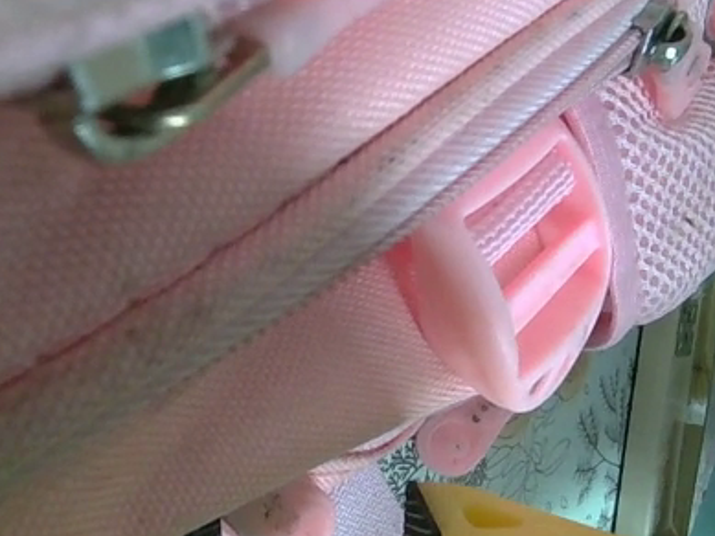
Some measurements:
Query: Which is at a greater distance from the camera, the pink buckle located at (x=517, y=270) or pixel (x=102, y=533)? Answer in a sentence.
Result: Of the pair the pink buckle located at (x=517, y=270) and pixel (x=102, y=533), the one farther out is the pink buckle located at (x=517, y=270).
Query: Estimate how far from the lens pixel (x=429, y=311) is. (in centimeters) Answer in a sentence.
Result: Pixel (x=429, y=311) has a depth from the camera of 8.8 centimeters.
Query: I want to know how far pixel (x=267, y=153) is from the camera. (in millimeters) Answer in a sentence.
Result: From where the picture was taken, pixel (x=267, y=153) is about 67 millimeters away.
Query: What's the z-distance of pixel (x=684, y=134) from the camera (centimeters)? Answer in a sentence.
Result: From the viewpoint of this photo, pixel (x=684, y=134) is 12.5 centimeters away.
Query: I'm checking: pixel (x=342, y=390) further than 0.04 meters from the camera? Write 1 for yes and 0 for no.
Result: 1
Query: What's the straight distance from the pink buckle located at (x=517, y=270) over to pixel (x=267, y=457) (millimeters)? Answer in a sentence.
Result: Measured point to point, the pink buckle located at (x=517, y=270) and pixel (x=267, y=457) are 44 millimeters apart.
